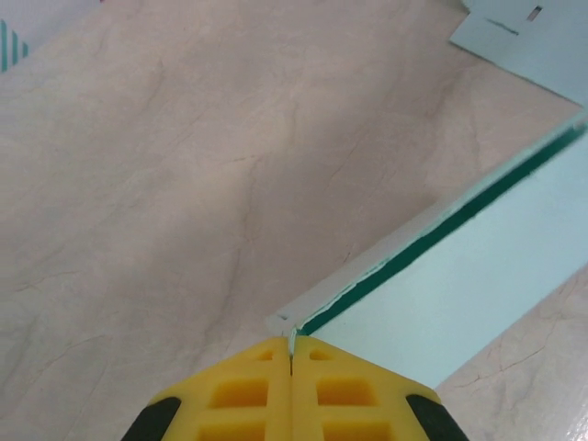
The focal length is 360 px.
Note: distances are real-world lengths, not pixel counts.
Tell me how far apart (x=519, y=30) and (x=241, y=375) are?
0.37m

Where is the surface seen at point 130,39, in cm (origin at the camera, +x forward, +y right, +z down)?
(35.3, -15.7, -17.9)

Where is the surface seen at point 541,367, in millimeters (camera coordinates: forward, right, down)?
(215, 152, 88)

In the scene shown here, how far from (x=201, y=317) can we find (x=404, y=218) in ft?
0.52

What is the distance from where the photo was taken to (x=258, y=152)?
0.952 feet

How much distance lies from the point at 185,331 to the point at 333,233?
123 mm

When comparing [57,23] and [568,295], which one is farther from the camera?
[57,23]

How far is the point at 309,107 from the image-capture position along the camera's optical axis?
301 millimetres

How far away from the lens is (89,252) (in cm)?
27.3

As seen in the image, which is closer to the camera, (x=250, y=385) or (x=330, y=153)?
(x=250, y=385)

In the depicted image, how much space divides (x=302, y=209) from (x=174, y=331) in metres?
0.12

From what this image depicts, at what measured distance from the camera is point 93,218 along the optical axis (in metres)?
0.28

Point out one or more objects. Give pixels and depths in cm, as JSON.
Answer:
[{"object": "box", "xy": [459, 286], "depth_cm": 11.9}]

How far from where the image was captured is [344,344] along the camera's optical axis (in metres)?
0.11

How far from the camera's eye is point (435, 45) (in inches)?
12.26

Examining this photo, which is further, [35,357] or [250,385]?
[35,357]

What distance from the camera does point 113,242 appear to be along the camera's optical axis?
27.4cm

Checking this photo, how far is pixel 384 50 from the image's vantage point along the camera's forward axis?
0.32 metres
